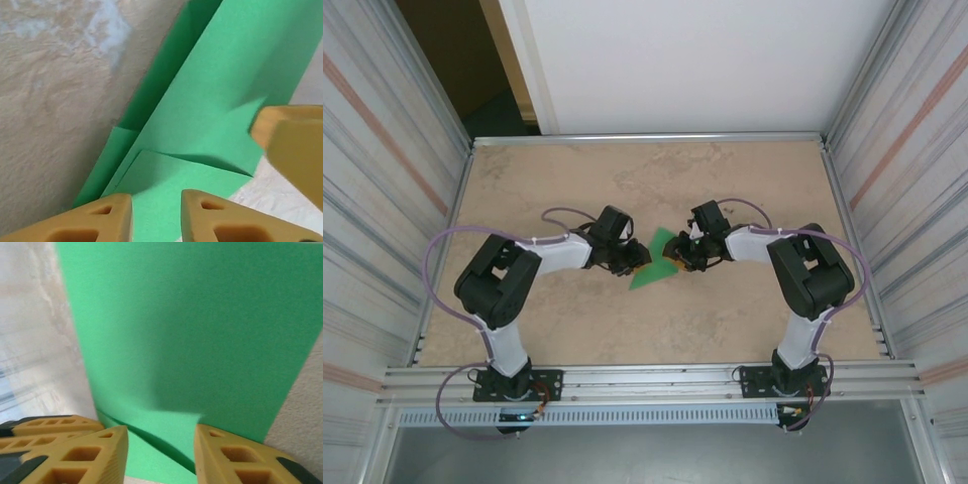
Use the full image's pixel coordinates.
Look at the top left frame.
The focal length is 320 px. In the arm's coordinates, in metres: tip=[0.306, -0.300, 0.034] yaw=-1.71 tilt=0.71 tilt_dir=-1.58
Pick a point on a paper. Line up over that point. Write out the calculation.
Paper: pixel (253, 64)
Spot straight below the gripper: (129, 184)
Error right in the image ≈ 0.061 m
Error up in the image ≈ 0.029 m
Image right, in the arm's axes = (cos(yaw), sin(yaw)) = (cos(-1.71), sin(-1.71)) = (-0.139, -0.990)
Image up, in the arm's axes = (-sin(yaw), cos(yaw)) = (0.990, -0.139)
Move = error right × image right + error up × image up = 0.061 × (-0.139, -0.990) + 0.029 × (0.990, -0.139) = (0.020, -0.064) m
Target = tip + move = (0.306, -0.300) + (0.020, -0.064) = (0.326, -0.364) m
Length of the move = √(0.020² + (-0.064)²) = 0.067 m
Already lined up (within 0.02 m)? 0.067 ≥ 0.02, so no
